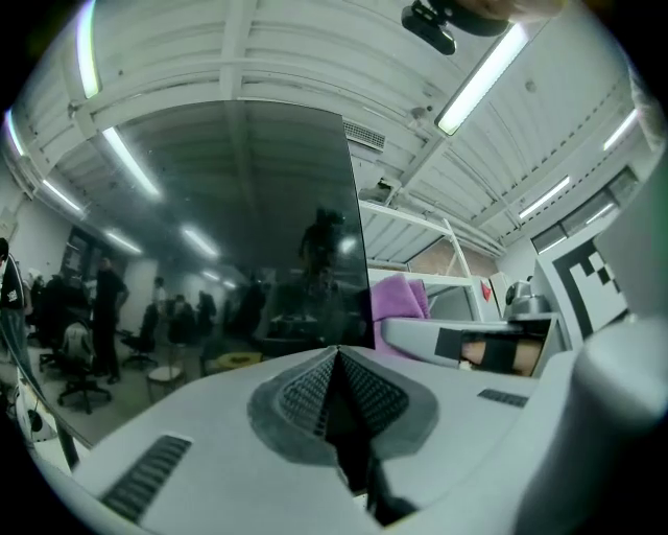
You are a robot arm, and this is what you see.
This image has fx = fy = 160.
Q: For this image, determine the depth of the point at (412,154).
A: 143.9 centimeters.
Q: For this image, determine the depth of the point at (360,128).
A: 104.6 centimeters.
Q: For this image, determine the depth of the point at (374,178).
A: 139.4 centimeters.
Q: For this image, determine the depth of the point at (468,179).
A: 164.1 centimeters.
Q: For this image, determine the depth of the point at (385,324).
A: 14.0 centimeters.
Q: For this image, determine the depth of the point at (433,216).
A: 184.7 centimeters.
